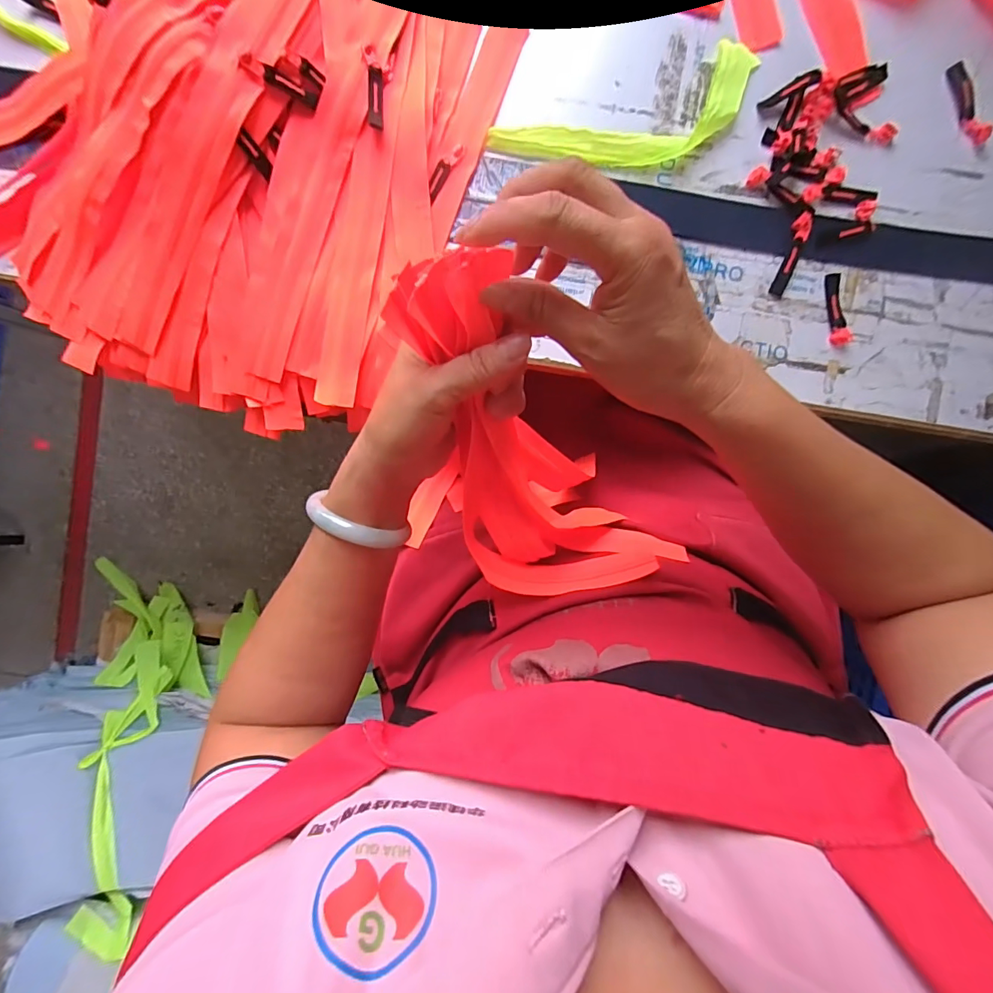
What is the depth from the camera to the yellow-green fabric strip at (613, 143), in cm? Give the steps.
Edge pixels: (491, 152), (754, 54)
Actual size across the line of sight ≈ 23.7 cm
Size in the image = sqrt((754 - 491)^2 + (152 - 54)^2) = 281 px
Focal length ≈ 450 px
Depth = focal length * actual size / size in the image = 450 * 23.7 / 281 = 38.0 cm
